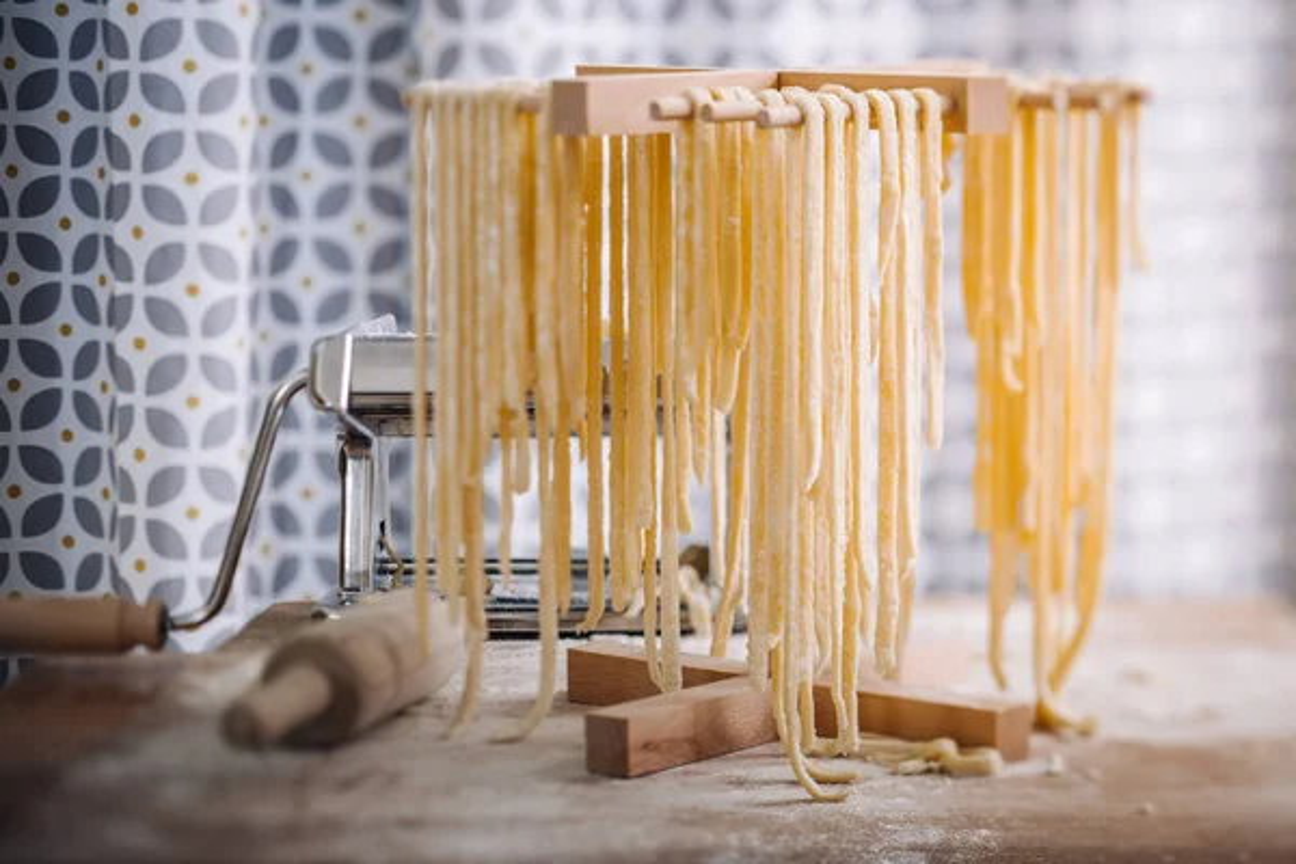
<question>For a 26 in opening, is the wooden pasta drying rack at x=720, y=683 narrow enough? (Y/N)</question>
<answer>Y.</answer>
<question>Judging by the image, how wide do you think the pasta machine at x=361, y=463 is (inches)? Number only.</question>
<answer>7.6</answer>
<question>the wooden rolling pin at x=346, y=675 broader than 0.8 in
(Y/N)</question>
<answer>Y.</answer>
